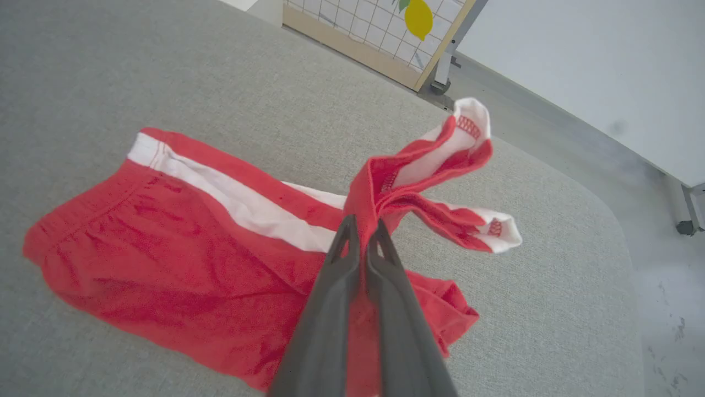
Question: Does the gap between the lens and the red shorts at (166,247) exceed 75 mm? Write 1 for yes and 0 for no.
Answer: 1

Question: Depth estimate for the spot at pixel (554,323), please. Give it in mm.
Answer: About 269 mm from the camera.

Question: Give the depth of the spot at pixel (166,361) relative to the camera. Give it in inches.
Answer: Its depth is about 6.9 in.

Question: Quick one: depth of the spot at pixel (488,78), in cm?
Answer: Looks like 90.1 cm.

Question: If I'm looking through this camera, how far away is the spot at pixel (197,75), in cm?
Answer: Its depth is about 26.2 cm.

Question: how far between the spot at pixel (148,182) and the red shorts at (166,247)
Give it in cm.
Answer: Just about 4.9 cm.

